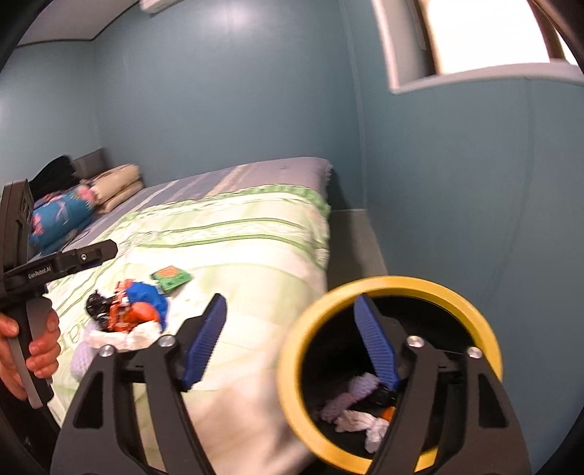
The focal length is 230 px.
Going straight from the bed at pixel 255,234 to the yellow-rimmed bin at pixel 460,306 covers 44.2 cm.
The z-distance from the camera to the surface at 256,363 is 25.3 cm.
The bed at pixel 255,234 sits 52.4 cm from the camera.
Of the yellow-rimmed bin at pixel 460,306 and the surface at 279,107, the one farther from the camera is the surface at 279,107.
Comparing the surface at 341,142 and the surface at 214,364, the smaller distance from the camera belongs to the surface at 214,364.
Of the surface at 322,322 and the surface at 181,257, the camera is farther from the surface at 181,257.
